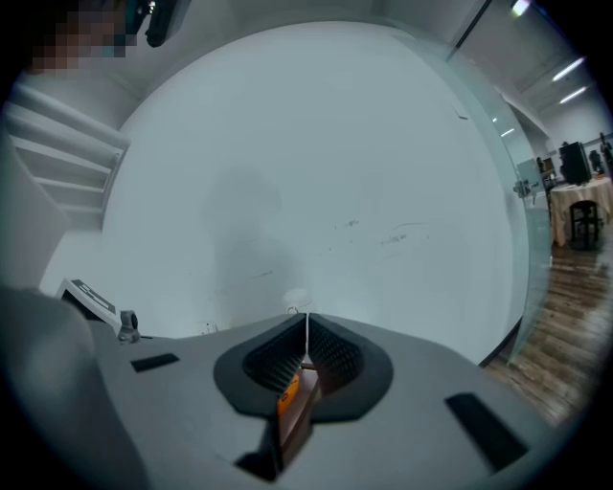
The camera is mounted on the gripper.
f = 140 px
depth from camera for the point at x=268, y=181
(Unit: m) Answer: about 0.381 metres
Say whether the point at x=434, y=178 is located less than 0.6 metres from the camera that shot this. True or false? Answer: true
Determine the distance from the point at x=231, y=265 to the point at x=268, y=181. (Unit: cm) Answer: about 26.6 centimetres
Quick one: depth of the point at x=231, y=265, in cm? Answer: about 39.2 centimetres
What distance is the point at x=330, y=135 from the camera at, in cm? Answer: about 36.6 centimetres
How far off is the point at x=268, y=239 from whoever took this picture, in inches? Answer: about 15.1 inches
